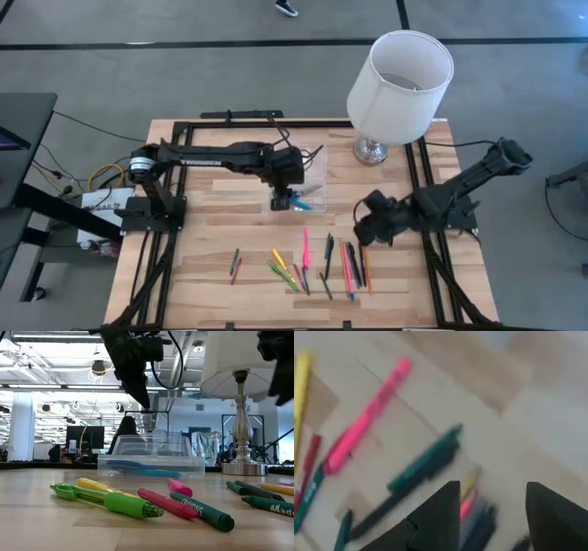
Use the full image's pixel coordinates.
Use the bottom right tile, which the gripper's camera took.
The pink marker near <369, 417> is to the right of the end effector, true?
No
